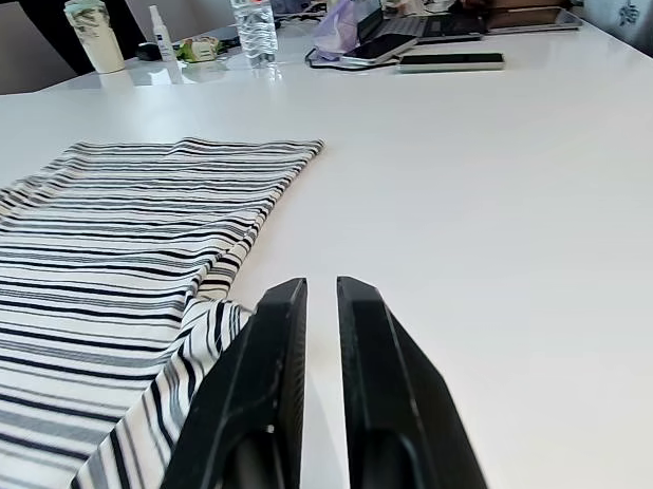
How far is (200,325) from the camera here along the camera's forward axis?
0.524 ft

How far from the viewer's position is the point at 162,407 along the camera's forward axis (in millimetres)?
138

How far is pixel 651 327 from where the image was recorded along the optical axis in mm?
146

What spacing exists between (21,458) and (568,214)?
1.064ft

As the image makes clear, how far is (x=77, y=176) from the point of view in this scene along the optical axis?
0.365 metres

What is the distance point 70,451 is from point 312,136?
33.4cm

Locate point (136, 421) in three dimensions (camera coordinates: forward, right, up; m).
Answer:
(0.135, -0.083, -0.077)

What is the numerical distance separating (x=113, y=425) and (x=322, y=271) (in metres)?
0.129

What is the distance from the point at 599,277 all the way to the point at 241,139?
0.358 metres

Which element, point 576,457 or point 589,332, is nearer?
point 576,457

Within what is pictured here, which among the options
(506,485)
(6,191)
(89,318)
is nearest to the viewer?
(506,485)

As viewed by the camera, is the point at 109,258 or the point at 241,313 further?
the point at 109,258

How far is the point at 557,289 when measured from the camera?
6.69 inches

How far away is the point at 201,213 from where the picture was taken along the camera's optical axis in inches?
10.65

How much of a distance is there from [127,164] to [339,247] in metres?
0.298

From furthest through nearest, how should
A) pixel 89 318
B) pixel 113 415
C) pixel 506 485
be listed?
1. pixel 89 318
2. pixel 113 415
3. pixel 506 485

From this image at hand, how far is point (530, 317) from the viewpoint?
15.9cm

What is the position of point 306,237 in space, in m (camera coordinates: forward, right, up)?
(0.232, -0.014, 0.005)

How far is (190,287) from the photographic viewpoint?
187 mm

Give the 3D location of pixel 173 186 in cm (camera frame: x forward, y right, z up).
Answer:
(31.6, -14.8, 5.6)

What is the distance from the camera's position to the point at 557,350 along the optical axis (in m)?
0.144

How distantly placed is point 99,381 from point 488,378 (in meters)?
0.185

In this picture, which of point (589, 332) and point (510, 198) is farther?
point (510, 198)
